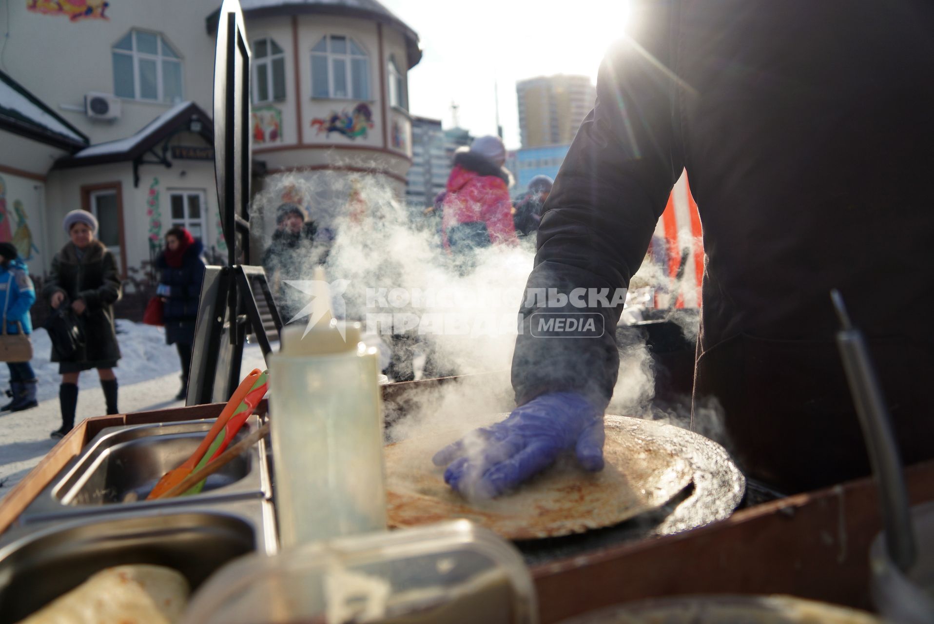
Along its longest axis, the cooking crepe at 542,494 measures 31.6 centimetres.
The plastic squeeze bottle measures 8.0 centimetres across.
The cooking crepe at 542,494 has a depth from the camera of 70.9 centimetres.
